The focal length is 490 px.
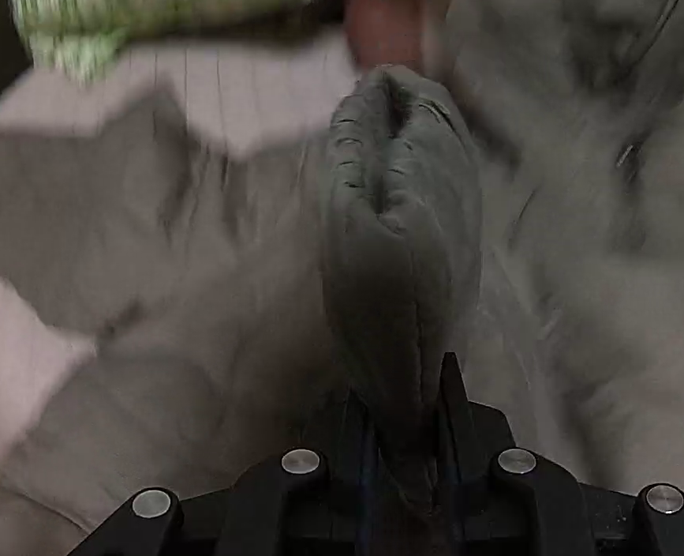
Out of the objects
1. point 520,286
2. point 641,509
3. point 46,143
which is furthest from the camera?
point 46,143

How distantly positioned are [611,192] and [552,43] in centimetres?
10.7

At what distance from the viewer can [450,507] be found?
74mm

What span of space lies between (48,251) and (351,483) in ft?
0.976

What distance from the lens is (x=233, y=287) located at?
0.258 m

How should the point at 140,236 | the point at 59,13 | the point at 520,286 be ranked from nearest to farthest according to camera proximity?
1. the point at 520,286
2. the point at 140,236
3. the point at 59,13

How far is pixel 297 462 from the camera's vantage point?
8.2 centimetres

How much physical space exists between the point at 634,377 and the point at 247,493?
15.9 centimetres

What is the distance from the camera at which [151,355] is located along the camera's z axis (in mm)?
237

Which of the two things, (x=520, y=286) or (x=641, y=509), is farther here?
(x=520, y=286)

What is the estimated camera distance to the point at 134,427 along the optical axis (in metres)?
0.211

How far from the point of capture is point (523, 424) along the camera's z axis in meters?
0.168

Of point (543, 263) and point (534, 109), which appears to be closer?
point (543, 263)

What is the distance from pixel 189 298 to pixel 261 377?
6.5 centimetres

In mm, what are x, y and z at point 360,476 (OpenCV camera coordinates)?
(3, 34, 79)

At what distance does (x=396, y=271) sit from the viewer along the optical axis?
3.66 inches

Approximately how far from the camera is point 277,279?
25.8 cm

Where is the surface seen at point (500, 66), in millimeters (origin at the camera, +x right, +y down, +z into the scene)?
(103, -139, 286)

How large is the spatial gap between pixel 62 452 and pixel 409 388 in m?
0.199

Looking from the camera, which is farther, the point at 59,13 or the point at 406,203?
the point at 59,13

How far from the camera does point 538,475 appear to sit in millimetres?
73

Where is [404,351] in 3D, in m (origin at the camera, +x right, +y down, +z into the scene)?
(0.013, 0.015, 0.099)

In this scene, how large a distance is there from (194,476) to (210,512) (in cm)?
13.6
